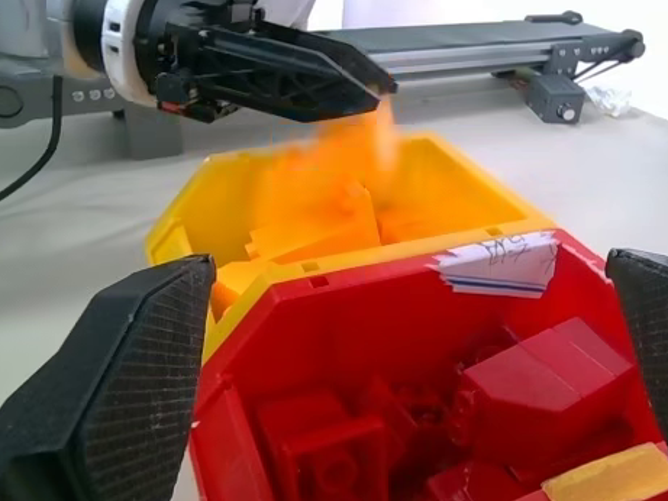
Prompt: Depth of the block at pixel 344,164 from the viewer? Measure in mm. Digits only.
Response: 318

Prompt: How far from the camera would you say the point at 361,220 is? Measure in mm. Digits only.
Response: 304

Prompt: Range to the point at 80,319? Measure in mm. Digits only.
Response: 74

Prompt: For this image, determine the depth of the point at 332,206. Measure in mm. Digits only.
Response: 315

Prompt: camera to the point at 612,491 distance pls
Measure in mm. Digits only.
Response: 145

